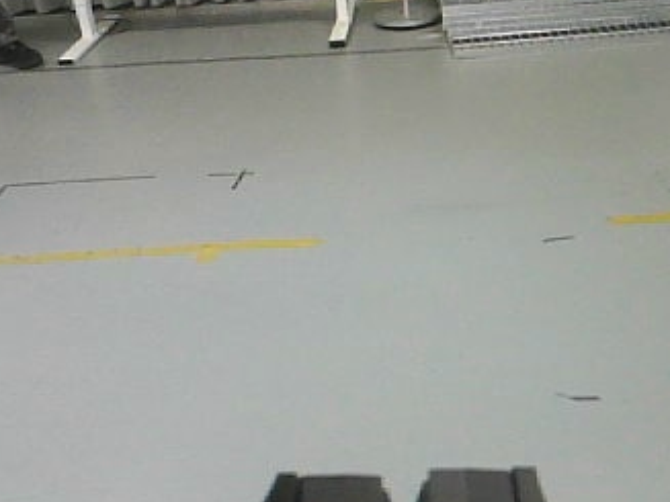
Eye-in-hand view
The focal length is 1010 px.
nearest pick (the floor located at x=388, y=310, the spot at x=185, y=173) - The floor located at x=388, y=310
the spot at x=574, y=60 distance from viewpoint - 3.34 m
the spot at x=550, y=152 distance to camera - 2.63 m
deeper object, the spot at x=513, y=269 vs the spot at x=392, y=138 - The spot at x=392, y=138
est. distance the spot at x=419, y=470 to the spot at x=392, y=138 - 1.46 m
the spot at x=419, y=470 camera depth - 1.52 m
the spot at x=474, y=244 to the floor located at x=388, y=310 dist - 0.32 m
est. distance the spot at x=574, y=60 to the spot at x=185, y=173 - 1.40 m
